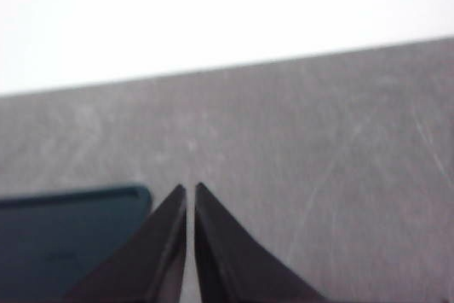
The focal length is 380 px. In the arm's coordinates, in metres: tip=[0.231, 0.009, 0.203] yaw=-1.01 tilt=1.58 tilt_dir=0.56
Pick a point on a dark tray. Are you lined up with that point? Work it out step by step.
Dark tray: pixel (37, 243)
Spot straight below the gripper: below the picture
Offset right in the picture: about -0.185 m
Offset up in the picture: about 0.204 m
Picture right, in the arm's axes = (cos(yaw), sin(yaw)) = (cos(-1.01), sin(-1.01)) = (0.532, -0.847)
Picture up, in the arm's axes = (-sin(yaw), cos(yaw)) = (0.847, 0.532)
Move = offset right * picture right + offset up * picture up = -0.185 * (0.532, -0.847) + 0.204 * (0.847, 0.532) = (0.074, 0.265) m
Target = tip + move = (0.231, 0.009) + (0.074, 0.265) = (0.305, 0.274) m
Length of the move = sqrt(0.074^2 + 0.265^2) = 0.275 m
Lined up (within 0.02 m)? 0.275 >= 0.02, so no
